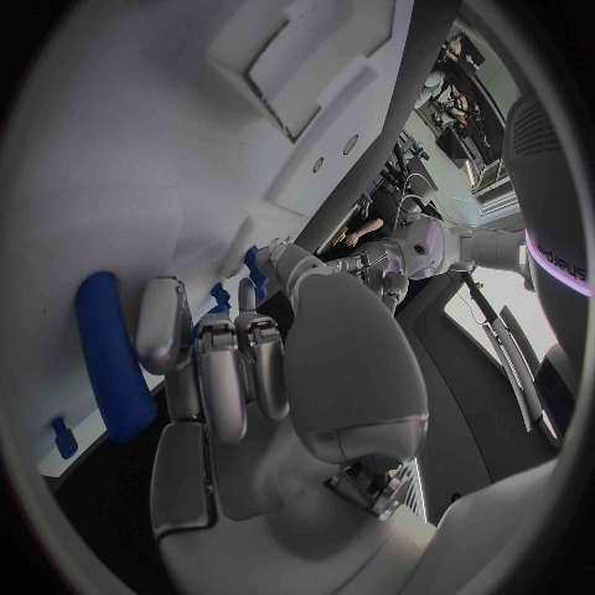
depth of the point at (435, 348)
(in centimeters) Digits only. 154.8
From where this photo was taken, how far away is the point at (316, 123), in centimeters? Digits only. 8.7
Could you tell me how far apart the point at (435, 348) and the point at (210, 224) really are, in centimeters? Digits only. 237.4
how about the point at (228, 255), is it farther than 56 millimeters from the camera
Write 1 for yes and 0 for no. 1
